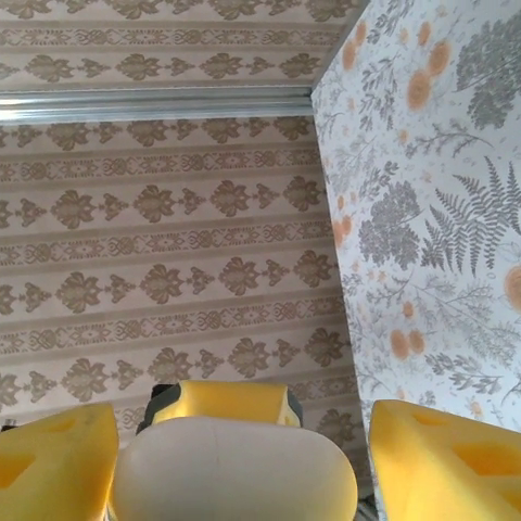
Q: how much to nudge the hand left or right for the case located at (234,472)
Answer in cm.
A: left 0.2
